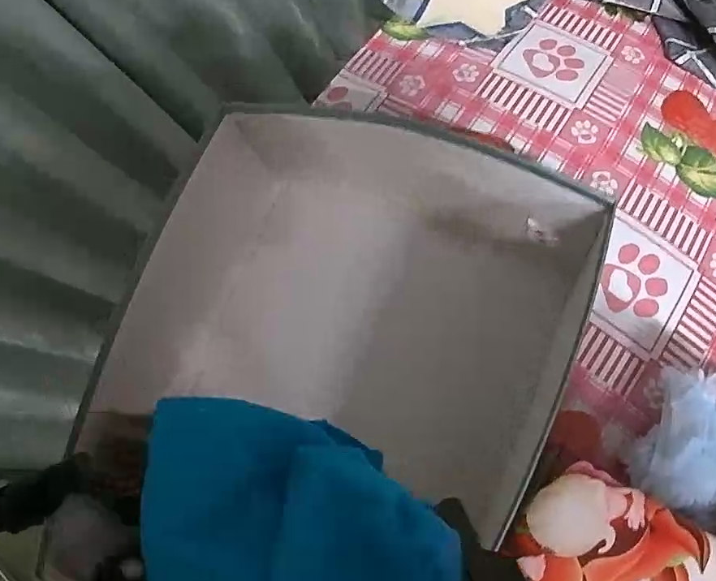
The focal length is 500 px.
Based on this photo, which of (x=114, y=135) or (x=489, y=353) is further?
(x=114, y=135)

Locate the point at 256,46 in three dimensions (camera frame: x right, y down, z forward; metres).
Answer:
(-0.172, -0.444, 0.811)

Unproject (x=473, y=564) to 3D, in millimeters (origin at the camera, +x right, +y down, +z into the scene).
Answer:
(23, 52, 84)

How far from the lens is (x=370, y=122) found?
231mm

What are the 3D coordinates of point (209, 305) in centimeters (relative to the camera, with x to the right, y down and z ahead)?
(-8.7, 0.7, 28.7)

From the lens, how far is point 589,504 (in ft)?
0.609

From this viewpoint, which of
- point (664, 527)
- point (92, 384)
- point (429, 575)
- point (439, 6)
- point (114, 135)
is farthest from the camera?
point (114, 135)

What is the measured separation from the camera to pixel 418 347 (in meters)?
0.281

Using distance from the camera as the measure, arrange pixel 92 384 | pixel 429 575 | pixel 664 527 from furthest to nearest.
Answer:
pixel 92 384
pixel 664 527
pixel 429 575

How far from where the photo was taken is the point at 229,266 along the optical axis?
0.297 metres

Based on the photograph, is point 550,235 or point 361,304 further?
point 361,304

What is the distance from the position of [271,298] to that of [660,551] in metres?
0.256

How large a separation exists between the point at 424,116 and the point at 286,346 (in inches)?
7.20

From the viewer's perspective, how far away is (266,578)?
0.066 m

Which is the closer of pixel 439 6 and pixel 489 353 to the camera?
pixel 489 353

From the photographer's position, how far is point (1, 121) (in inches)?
18.41

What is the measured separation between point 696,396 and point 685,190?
0.148 m

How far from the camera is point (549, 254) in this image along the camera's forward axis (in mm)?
262

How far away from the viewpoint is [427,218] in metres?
0.289

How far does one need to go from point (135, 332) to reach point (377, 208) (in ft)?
0.506

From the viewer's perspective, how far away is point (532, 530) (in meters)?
0.187

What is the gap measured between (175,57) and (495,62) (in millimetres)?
541

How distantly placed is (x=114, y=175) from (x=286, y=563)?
73.5 centimetres
